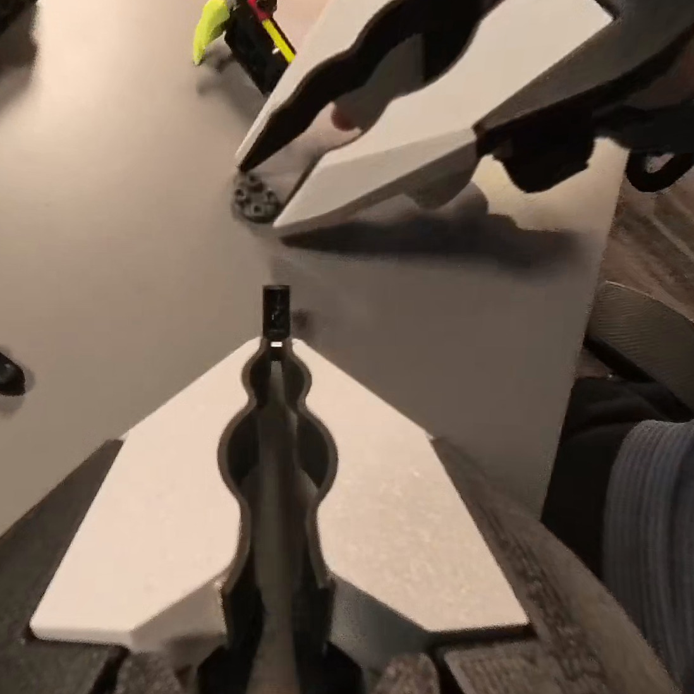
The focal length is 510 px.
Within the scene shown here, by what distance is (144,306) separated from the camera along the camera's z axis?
145 millimetres

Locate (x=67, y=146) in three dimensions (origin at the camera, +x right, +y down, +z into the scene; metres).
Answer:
(-0.087, -0.060, 0.152)

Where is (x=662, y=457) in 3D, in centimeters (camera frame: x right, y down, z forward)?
(13.3, 5.1, 23.7)

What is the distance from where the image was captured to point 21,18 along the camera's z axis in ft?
0.530

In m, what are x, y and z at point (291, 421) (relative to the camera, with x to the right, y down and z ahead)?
(-0.019, 0.024, 0.156)

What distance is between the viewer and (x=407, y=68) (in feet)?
0.640

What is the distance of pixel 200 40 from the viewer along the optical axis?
189mm

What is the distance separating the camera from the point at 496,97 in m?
0.152

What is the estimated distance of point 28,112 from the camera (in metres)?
0.150

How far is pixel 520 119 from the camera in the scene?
0.150 m

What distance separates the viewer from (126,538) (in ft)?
0.229

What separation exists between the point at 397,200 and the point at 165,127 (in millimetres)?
96

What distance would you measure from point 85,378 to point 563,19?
6.21 inches

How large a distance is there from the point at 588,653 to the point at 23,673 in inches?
2.65

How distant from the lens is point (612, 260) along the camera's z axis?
5.534 ft
